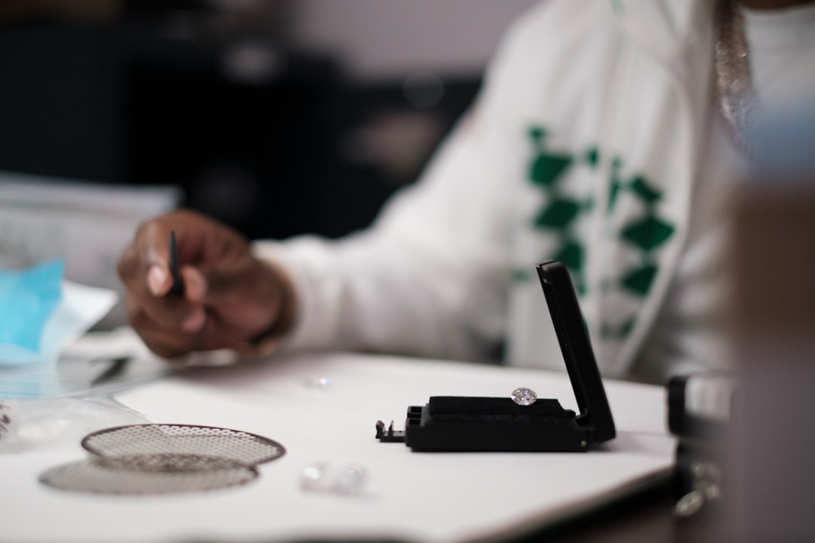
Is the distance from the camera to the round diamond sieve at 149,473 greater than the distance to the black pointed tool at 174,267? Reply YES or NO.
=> NO
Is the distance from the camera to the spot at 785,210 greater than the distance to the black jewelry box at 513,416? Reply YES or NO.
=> NO
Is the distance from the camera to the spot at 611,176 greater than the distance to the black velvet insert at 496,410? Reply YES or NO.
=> YES
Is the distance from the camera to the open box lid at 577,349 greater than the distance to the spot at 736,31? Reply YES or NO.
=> NO
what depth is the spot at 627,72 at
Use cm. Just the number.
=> 65.5
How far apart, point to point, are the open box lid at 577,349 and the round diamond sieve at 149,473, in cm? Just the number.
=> 14.8
